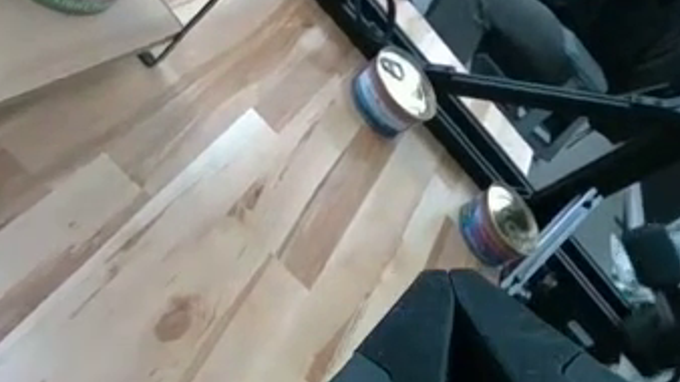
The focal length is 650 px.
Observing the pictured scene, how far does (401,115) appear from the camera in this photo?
25.85 inches

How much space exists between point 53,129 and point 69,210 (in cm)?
5.6

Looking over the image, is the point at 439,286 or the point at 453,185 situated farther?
the point at 453,185

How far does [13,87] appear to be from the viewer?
0.370m

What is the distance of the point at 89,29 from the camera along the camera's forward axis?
42.6 cm

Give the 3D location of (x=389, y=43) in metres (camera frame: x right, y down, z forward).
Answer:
(0.056, -0.164, 0.722)

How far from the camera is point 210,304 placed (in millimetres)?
444

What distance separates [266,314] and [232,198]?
3.61 inches

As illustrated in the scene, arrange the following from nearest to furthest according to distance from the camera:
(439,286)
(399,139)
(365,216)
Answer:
(439,286)
(365,216)
(399,139)

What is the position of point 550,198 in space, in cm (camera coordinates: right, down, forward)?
(24.1, 0.8, 72.8)

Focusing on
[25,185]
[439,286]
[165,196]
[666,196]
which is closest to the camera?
[439,286]

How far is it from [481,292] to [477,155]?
68.3cm

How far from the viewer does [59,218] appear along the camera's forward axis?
0.402m

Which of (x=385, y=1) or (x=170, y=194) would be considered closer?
(x=170, y=194)

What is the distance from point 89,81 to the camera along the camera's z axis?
0.462 m

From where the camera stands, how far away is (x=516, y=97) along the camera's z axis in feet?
2.280

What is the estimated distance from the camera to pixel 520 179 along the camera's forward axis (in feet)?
2.576

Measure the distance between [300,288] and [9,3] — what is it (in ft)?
0.883

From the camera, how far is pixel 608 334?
0.790 metres

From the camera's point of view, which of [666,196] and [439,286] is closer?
[439,286]

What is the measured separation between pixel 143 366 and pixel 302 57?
1.152 ft

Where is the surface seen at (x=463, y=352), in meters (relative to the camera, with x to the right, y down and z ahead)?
(0.017, 0.022, 0.086)

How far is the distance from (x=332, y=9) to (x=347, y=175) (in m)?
0.213
